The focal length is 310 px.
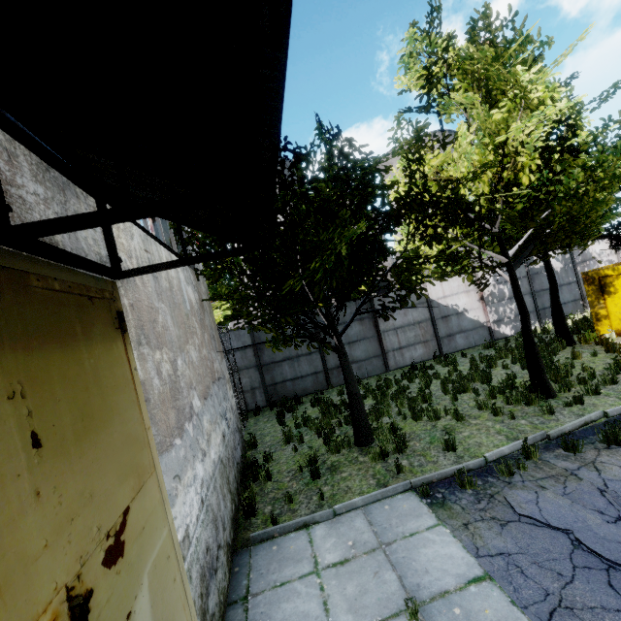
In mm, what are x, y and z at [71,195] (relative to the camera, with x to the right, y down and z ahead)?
(-2144, -1031, 2783)

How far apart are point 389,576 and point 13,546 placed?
4.30m

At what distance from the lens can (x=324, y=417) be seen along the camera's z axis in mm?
10734

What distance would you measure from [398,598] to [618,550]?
2.63 m

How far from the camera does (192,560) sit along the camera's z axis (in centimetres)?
347

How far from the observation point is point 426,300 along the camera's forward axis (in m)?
15.4

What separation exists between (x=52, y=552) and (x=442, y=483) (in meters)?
5.85

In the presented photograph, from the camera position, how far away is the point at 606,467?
5078 millimetres

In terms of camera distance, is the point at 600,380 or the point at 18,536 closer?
the point at 18,536

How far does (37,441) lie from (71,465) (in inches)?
12.7

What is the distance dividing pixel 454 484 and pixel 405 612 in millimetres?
2657

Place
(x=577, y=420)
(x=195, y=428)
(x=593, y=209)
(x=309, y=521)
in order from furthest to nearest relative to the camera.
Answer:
(x=593, y=209) → (x=577, y=420) → (x=309, y=521) → (x=195, y=428)

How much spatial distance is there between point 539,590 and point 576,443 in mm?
3523

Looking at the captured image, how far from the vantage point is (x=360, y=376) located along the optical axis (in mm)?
14672

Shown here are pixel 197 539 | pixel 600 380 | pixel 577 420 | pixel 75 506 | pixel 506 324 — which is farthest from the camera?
pixel 506 324

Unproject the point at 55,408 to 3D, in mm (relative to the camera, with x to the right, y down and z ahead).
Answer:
(-1573, 602, 1917)

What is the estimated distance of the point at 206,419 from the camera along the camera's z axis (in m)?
5.55

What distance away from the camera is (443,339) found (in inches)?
607

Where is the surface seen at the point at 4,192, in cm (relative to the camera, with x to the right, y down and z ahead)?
(-194, -75, 197)

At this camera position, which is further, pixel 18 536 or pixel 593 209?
pixel 593 209

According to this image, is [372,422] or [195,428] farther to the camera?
[372,422]

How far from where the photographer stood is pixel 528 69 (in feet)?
21.7

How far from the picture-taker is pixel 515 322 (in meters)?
16.0
